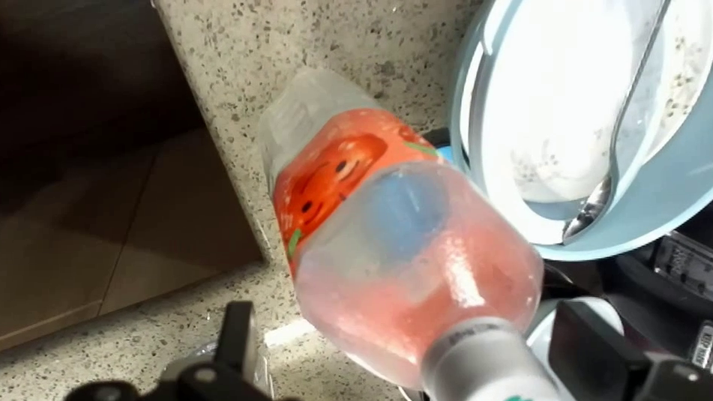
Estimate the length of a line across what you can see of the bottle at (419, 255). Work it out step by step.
Real size ≈ 7.1 cm
Endpoints: (340, 348), (475, 191)
Size in pixels = sqrt((475 - 340)^2 + (348 - 191)^2) = 207 px
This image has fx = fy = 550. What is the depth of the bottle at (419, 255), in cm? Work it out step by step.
Depth = focal length * real size / size in pixels = 550 * 7.1 / 207 = 18.9 cm
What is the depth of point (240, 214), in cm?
63.9
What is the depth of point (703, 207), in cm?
40.7
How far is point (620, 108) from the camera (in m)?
0.387
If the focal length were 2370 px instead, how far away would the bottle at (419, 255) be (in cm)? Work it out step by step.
Depth = focal length * real size / size in pixels = 2370 * 7.1 / 207 = 81.3 cm
